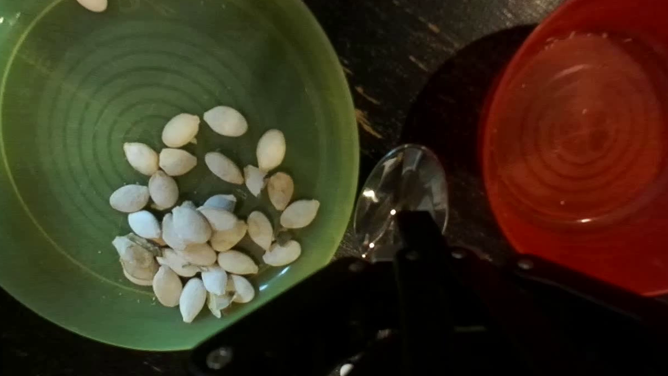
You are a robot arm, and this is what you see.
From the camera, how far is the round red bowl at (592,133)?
182 millimetres.
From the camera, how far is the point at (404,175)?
171 millimetres.
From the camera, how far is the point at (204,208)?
190 millimetres.
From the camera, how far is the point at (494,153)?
185 millimetres.
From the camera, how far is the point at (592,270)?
164 millimetres.
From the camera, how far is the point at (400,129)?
190 millimetres.
